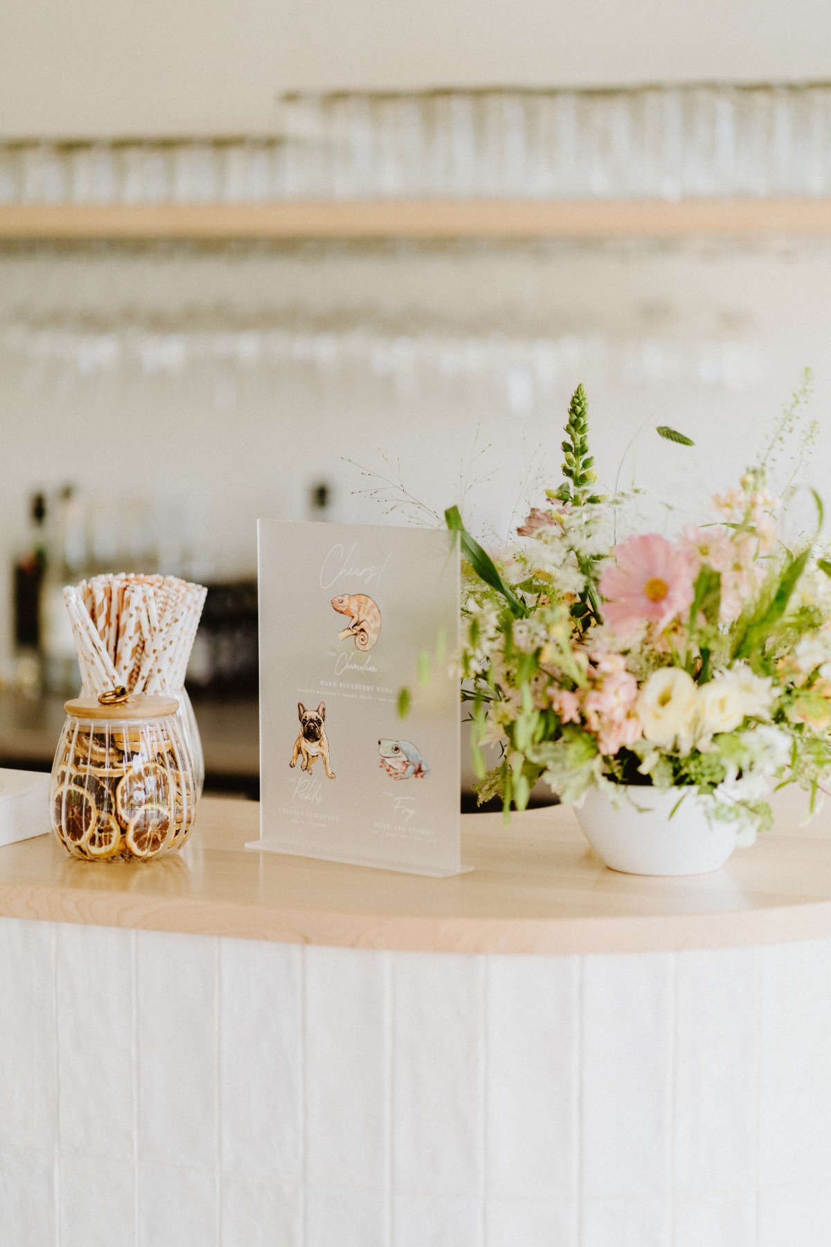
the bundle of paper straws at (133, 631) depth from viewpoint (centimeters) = 150.9
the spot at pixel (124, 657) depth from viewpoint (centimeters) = 151.2
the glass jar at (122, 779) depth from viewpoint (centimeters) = 148.3
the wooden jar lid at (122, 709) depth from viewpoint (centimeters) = 148.3
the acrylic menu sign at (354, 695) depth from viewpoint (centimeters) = 150.8
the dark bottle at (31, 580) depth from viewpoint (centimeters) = 326.4
